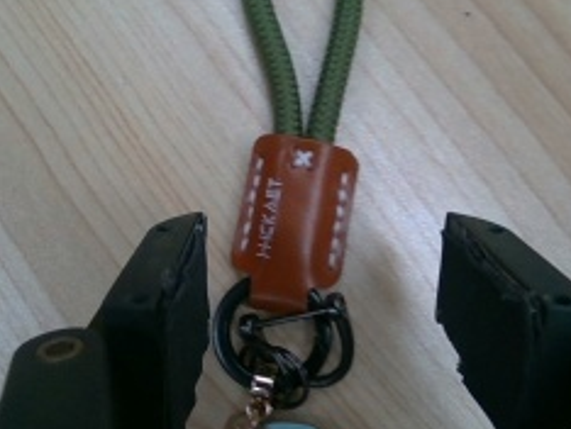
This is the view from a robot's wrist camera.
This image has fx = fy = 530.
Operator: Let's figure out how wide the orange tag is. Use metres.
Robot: roughly 0.024 m
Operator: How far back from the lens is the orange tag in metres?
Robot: roughly 0.119 m
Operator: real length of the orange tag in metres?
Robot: roughly 0.039 m
